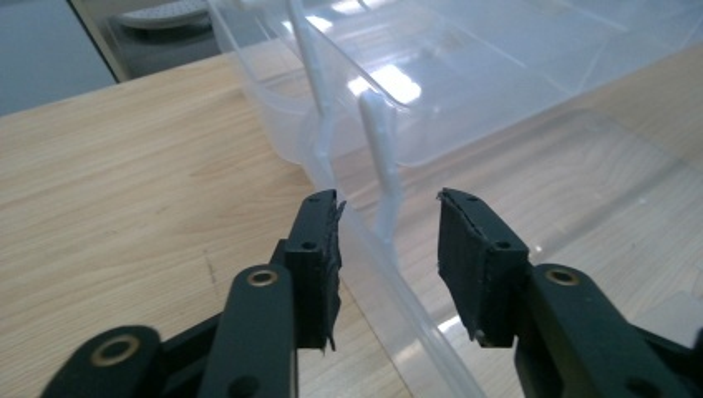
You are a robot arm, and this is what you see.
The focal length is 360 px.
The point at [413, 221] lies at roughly 0.274 m from the camera.
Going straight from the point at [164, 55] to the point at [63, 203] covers 1.538 m.
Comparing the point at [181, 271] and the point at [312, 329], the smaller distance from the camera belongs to the point at [312, 329].
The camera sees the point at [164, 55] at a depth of 1.566 m.
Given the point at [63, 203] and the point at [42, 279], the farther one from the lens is the point at [63, 203].
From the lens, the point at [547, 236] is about 0.263 m away.
